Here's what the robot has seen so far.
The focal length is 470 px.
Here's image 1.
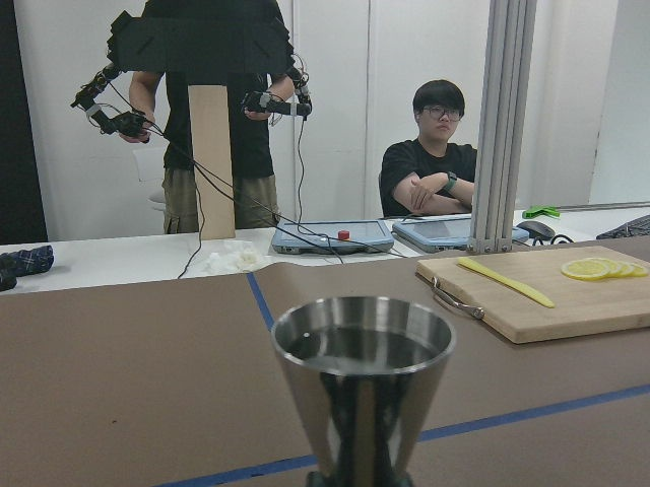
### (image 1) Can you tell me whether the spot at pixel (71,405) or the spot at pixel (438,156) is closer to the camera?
the spot at pixel (71,405)

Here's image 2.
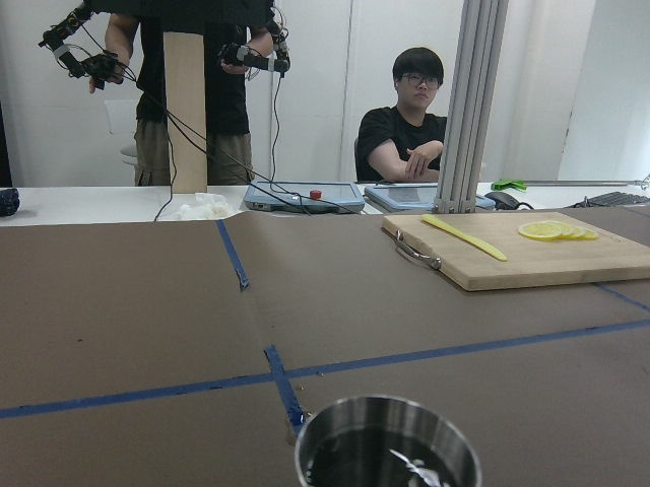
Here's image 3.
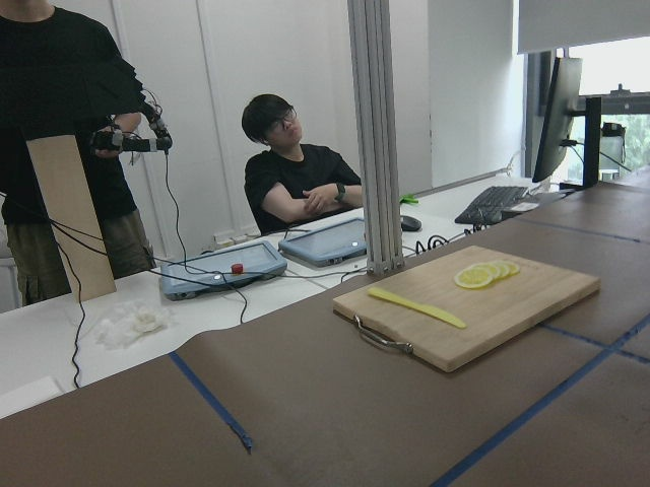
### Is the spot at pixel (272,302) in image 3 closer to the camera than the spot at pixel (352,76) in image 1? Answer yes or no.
yes

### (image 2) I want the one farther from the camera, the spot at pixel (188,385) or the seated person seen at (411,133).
the seated person seen at (411,133)

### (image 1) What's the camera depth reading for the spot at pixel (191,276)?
3.2 feet

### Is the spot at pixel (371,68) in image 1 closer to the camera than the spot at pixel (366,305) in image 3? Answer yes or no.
no

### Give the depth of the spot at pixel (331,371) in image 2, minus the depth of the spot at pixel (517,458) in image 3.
-0.2 feet

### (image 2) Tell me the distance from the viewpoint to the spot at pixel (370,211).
4.0 feet

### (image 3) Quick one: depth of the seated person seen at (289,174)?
6.2 feet

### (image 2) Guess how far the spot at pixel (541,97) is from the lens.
8.5 feet

